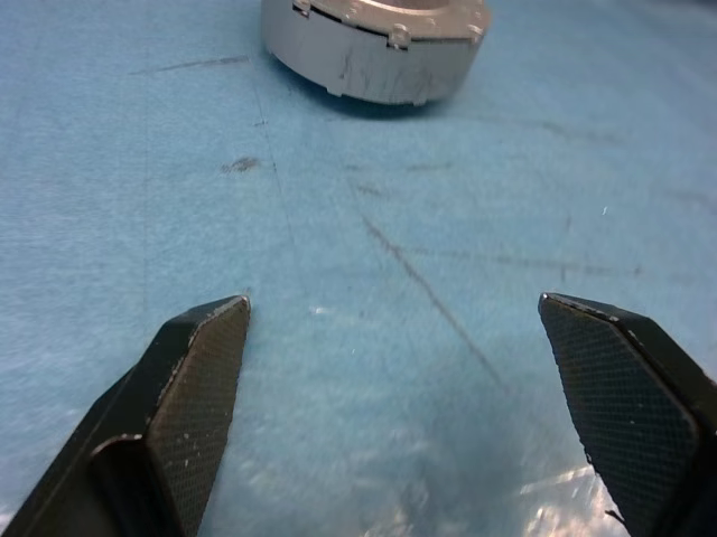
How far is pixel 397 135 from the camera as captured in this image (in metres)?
0.17

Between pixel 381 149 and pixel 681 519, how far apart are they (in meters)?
0.13

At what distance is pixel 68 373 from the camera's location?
0.289 feet

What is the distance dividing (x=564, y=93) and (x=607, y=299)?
0.436 feet

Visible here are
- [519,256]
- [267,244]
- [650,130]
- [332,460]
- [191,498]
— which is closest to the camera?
[191,498]

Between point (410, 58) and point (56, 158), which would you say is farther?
point (410, 58)

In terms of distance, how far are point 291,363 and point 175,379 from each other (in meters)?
0.04

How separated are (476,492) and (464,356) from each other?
0.107ft

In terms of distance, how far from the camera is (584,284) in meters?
0.14

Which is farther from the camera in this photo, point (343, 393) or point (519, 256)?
point (519, 256)

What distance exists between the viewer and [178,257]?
0.363 ft

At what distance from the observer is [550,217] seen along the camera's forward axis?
0.518 ft

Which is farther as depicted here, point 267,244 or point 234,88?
point 234,88

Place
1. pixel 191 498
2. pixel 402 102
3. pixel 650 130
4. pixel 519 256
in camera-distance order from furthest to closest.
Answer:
pixel 650 130 > pixel 402 102 > pixel 519 256 > pixel 191 498

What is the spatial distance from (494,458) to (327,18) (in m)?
0.14

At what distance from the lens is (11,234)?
10.5 centimetres

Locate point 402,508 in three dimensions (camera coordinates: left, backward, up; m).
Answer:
(-0.009, -0.088, -0.048)

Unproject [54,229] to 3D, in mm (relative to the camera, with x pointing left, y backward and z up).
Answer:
(75, -108, 10)

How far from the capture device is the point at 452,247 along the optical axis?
0.14 m

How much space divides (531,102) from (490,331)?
140 mm

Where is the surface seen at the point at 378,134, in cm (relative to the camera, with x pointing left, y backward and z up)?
(-0.7, -16.4, 5.1)

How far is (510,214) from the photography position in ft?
0.50

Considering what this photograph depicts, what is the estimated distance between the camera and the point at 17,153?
120mm
